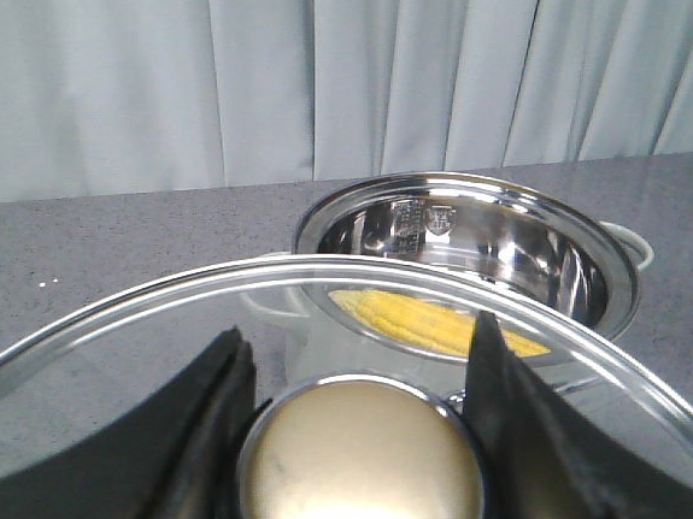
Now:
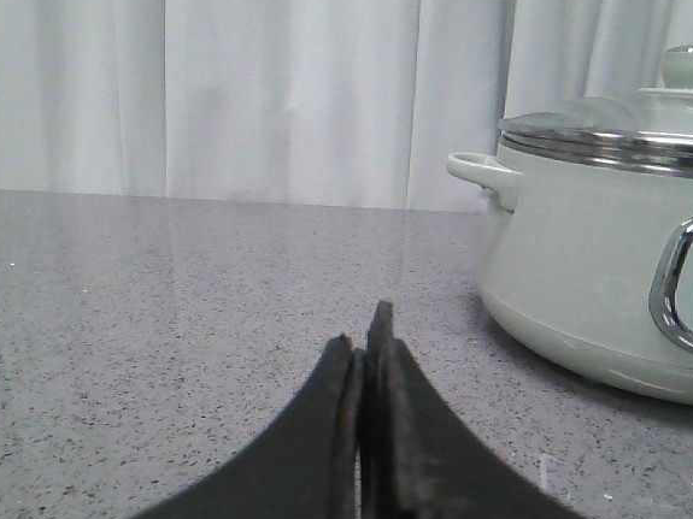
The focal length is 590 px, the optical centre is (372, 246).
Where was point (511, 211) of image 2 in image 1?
[304, 343]
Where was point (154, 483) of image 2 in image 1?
out of view
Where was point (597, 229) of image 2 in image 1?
hidden
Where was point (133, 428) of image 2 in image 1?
out of view
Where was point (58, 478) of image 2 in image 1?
out of view
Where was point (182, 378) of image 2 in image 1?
out of view
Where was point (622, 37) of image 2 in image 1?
[430, 2]
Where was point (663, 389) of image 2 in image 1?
hidden
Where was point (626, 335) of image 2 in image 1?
hidden
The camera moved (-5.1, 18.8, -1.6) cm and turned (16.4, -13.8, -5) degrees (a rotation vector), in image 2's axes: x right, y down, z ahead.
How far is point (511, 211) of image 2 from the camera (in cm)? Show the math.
Same point in image 1: (304, 343)
Lens distortion: small
Without the rotation = (304, 343) rotated by (-16.4, 13.8, 5) degrees = (431, 530)
Disparity in y = 530 - 211 = 319 px
Pixels from centre = 530 - 246 = 284 px
Depth = (focal length * move down - pixels from centre * move ahead) / disparity = (590 * 18.8 - 284 * (-1.6)) / 319 = (11092 - (-454.4)) / 319 = 11546.4 / 319 = 36.2 cm
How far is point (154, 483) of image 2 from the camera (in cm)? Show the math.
Same point in image 1: out of view, so can't triangulate
Depth ~ 25.2 cm
